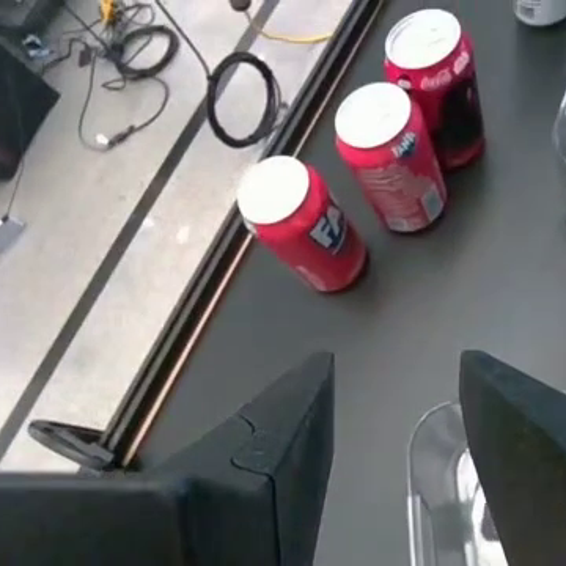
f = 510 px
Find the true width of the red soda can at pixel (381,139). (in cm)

6.0 centimetres.

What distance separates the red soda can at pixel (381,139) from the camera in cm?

34.3 centimetres.

